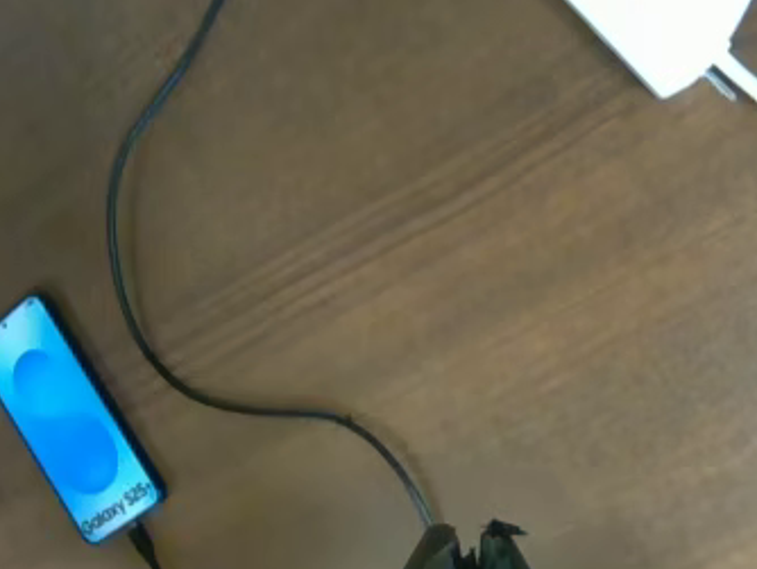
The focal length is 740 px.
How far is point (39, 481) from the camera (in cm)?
49.8
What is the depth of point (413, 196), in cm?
40.7
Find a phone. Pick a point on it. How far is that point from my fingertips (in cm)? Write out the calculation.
Where the fingertips would meet: pixel (472, 563), depth ≈ 9.5 cm
Phone: pixel (80, 440), depth ≈ 47.6 cm
Forward = object depth - fingertip depth = 47.6 - 9.5 = 38.1 cm
Right of the fingertips ≈ -25.6 cm
Down from the fingertips ≈ 6.1 cm
Straight-line distance = √(forward² + right² + down²) = √(38.1² + (-25.6)² + 6.1²) = 46.3 cm
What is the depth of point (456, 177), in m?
0.399
